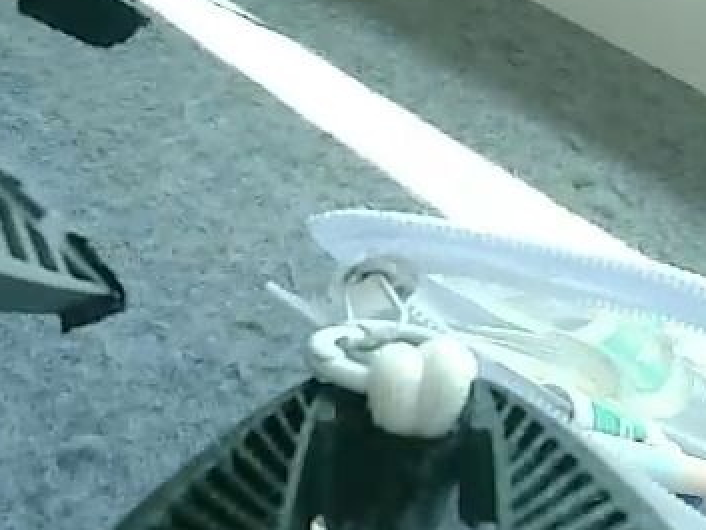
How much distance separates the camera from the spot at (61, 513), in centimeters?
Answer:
28.9
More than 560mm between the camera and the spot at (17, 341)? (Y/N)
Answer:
N
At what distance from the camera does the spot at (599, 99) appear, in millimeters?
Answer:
491
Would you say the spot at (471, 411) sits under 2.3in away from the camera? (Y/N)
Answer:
N
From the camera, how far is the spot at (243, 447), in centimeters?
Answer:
11.1
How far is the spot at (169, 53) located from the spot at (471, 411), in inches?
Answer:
14.8
